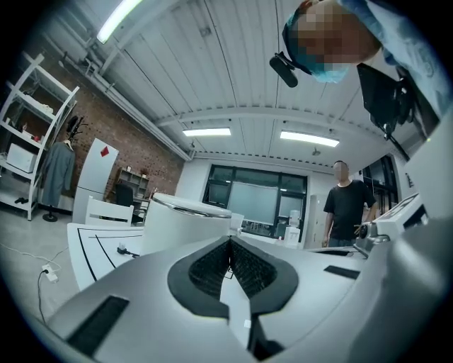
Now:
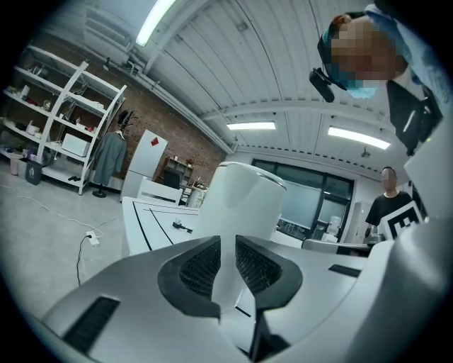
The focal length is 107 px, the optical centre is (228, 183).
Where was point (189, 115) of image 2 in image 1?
[143, 121]
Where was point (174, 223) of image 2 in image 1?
[118, 249]
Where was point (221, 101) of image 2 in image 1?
[177, 107]
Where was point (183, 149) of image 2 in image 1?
[137, 159]
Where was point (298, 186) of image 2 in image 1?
[256, 187]
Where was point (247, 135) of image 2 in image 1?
[204, 141]
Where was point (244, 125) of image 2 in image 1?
[200, 132]
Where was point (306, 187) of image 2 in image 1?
[264, 187]
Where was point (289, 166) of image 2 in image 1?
[246, 169]
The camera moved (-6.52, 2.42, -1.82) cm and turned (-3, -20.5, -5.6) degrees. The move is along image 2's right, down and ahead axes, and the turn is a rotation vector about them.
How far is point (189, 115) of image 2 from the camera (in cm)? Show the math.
Same point in image 1: (143, 121)
Lens distortion: too large to triangulate
Depth ~ 248.8 cm
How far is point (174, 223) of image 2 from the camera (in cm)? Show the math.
Same point in image 1: (118, 249)
Lens distortion: too large to triangulate
Depth ~ 38.1 cm
